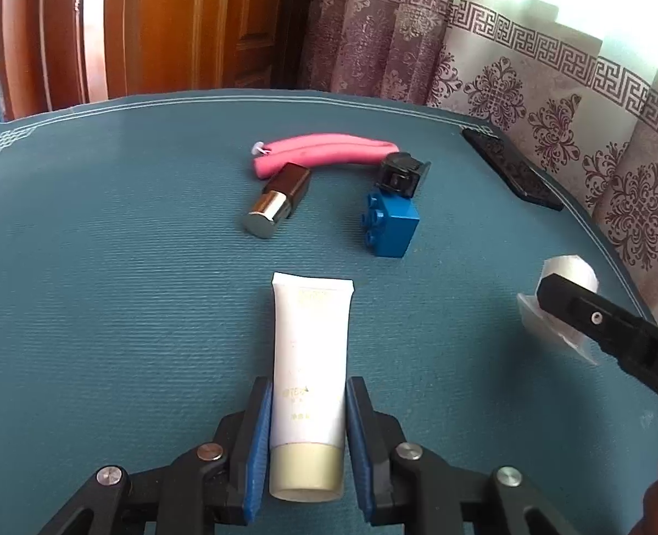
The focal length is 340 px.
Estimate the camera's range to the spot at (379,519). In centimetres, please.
5.9 centimetres
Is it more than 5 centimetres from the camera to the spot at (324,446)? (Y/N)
Y
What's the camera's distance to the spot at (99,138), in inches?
10.2 inches
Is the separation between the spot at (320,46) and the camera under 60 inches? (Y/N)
Y
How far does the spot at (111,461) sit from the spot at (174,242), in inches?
4.8 inches
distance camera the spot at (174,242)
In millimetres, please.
179 millimetres
